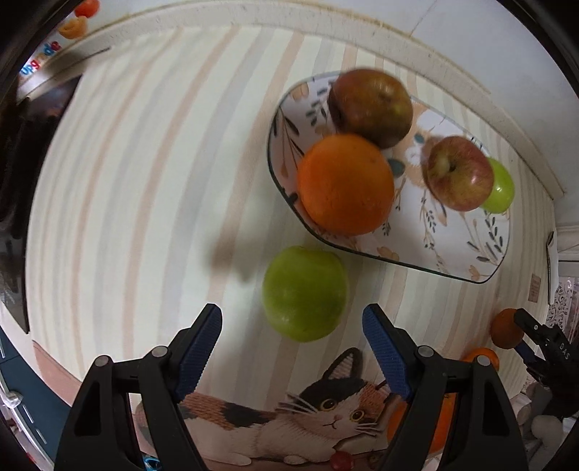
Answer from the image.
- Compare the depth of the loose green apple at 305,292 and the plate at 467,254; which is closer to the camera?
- The loose green apple is closer to the camera.
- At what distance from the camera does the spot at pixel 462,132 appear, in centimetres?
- Its depth is about 16.2 centimetres.
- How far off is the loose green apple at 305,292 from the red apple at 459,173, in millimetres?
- roughly 145 millimetres
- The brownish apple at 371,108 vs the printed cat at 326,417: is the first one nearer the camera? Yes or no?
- Yes.
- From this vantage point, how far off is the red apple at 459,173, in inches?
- Around 5.0 inches.
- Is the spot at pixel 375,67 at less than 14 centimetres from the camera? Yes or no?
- No.
